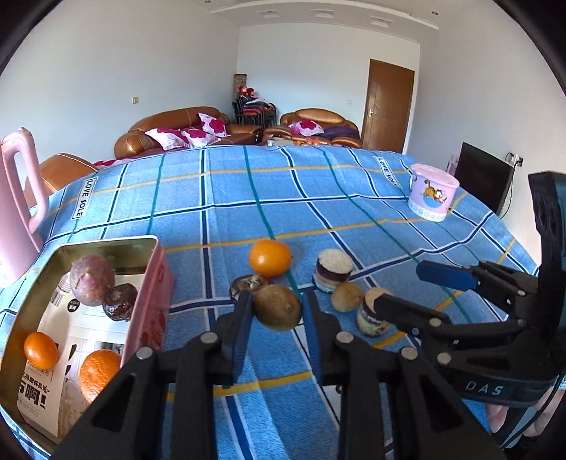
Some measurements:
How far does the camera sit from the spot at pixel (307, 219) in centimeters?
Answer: 29
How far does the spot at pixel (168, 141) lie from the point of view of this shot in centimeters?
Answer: 177
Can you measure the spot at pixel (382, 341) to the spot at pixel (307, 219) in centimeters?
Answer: 18
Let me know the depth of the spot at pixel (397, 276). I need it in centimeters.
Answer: 21
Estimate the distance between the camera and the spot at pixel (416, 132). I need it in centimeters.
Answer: 299
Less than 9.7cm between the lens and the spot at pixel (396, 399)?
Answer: yes
